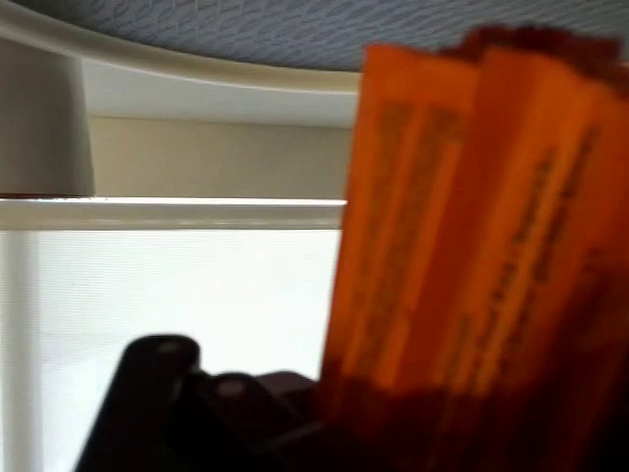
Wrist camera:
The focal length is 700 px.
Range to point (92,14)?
Maybe 32.1cm.
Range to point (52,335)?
Maybe 96.2cm.
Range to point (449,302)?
Maybe 9.6cm.
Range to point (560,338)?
Maybe 9.6cm.
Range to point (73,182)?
Maybe 36.5cm.
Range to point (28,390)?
Maybe 95.8cm.
